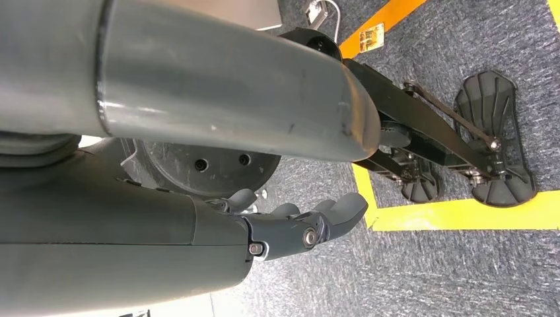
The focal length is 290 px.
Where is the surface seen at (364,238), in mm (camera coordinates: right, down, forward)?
(283, 250, 935)

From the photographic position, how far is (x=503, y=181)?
525 millimetres

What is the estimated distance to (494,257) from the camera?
1.891ft

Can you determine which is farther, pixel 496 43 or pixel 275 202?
pixel 275 202

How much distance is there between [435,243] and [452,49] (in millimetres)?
453

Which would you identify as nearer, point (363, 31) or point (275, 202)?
point (363, 31)

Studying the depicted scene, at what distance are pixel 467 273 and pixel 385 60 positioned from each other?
22.01 inches

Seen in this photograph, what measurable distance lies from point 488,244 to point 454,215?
0.084 m

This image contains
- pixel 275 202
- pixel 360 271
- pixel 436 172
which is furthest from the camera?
pixel 275 202

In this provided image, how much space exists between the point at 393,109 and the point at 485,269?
45.0 centimetres

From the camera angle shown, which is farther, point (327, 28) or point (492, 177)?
point (327, 28)

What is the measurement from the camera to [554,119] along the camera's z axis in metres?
0.469

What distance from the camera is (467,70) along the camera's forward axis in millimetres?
580

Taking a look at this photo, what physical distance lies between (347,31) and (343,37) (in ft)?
0.078

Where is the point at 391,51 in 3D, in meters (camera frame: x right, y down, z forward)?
(0.299, -0.293, 0.750)

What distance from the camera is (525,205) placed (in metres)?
0.519

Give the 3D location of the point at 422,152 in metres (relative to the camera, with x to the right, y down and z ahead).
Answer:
(0.257, -0.017, 0.505)

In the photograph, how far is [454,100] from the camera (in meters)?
0.610

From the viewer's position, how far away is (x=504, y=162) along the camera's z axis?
1.692ft

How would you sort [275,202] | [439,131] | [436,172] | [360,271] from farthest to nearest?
[275,202] > [360,271] > [436,172] > [439,131]

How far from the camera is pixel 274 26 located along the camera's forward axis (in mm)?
1236

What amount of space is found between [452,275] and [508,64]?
0.471 meters

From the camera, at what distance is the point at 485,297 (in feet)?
1.971
